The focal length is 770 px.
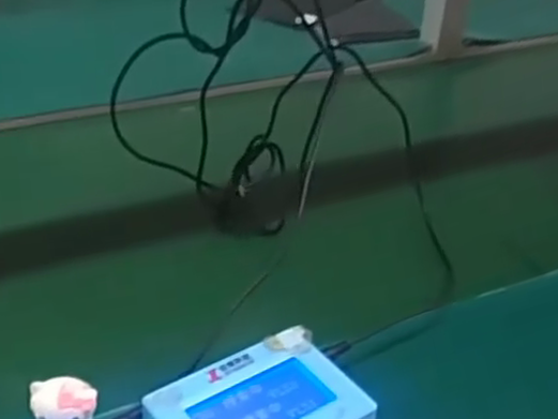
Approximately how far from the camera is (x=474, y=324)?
52.8 cm

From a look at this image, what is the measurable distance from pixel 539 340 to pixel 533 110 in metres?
0.488

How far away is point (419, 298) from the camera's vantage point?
563 mm

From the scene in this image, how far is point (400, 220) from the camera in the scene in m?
0.595

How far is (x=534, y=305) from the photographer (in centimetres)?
52.5

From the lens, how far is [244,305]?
0.585 m

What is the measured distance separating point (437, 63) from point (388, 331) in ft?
1.737

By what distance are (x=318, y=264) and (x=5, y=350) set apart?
0.239 m

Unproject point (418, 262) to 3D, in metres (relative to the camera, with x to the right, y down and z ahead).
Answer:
(0.107, 0.041, 0.579)

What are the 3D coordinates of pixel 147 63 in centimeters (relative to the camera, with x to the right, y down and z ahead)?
(-14.6, -15.9, 88.5)

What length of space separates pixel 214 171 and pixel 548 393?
1.066 feet

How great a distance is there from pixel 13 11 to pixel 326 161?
2.029 ft

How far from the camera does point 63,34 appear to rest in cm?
101.1

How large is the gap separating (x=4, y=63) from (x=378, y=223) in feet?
1.885

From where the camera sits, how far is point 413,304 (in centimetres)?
56.2

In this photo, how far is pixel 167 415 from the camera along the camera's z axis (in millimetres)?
381

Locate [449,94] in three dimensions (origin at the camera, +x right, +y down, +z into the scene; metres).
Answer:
(0.215, -0.140, 0.975)

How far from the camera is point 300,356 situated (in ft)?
1.382
